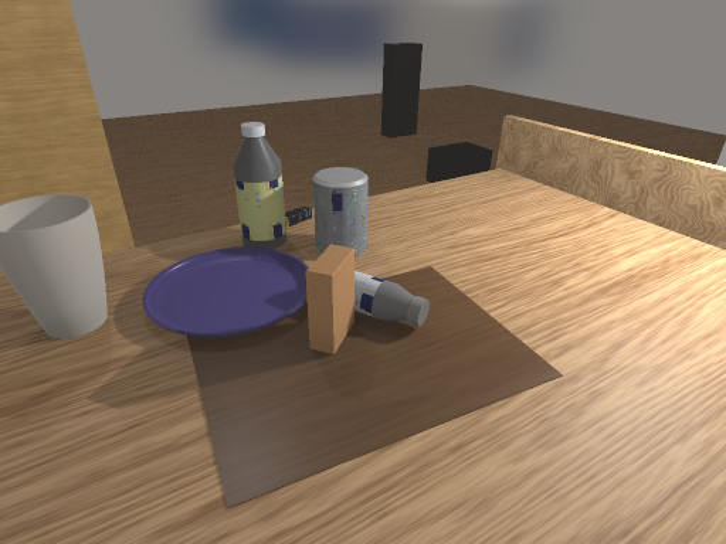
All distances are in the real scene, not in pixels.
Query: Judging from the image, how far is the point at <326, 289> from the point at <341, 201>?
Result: 0.20 meters.
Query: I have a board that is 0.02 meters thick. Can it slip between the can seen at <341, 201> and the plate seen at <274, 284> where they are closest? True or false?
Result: True.
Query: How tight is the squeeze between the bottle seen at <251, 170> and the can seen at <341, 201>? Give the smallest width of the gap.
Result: 0.05 meters.
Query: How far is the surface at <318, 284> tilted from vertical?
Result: 0°.
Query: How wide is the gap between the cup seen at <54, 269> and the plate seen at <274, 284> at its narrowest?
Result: 0.04 meters.
